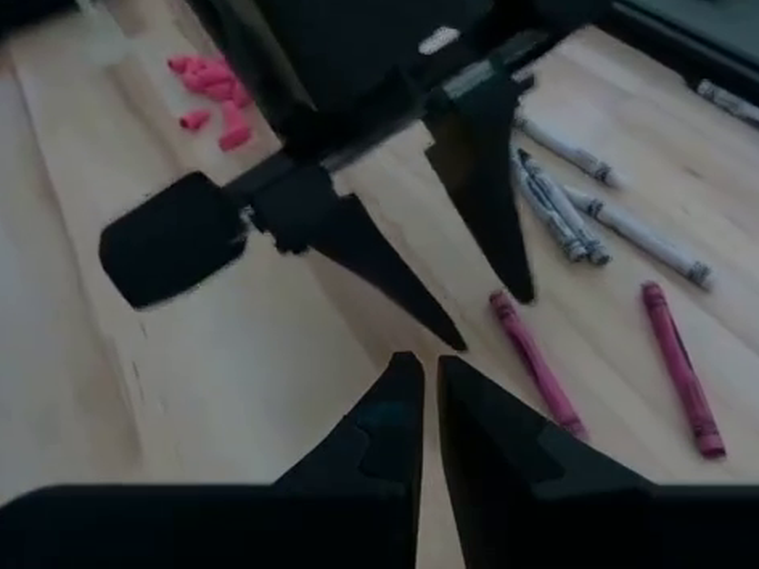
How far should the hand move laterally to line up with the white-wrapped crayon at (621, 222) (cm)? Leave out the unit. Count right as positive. +11.0
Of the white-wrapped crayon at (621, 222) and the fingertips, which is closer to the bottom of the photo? The fingertips.
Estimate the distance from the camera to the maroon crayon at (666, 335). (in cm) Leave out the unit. 23.4
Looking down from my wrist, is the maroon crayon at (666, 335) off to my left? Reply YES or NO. NO.
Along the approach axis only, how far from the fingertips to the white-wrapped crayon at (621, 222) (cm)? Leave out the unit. 16.7
